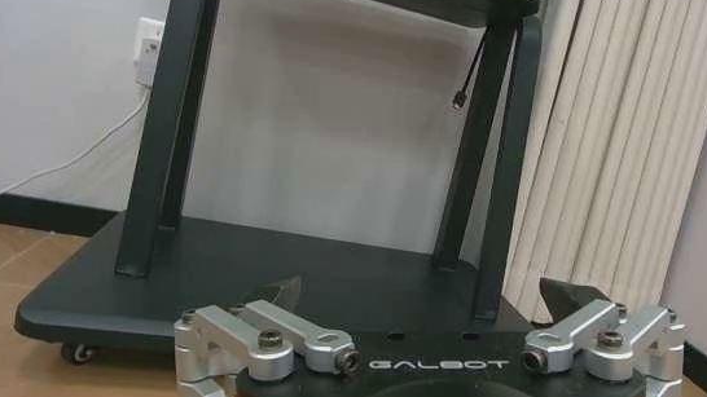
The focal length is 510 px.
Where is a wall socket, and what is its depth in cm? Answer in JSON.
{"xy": [150, 29], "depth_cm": 92.8}
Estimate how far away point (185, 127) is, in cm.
84.9
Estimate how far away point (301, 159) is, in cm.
102.4
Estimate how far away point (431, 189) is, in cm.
108.3
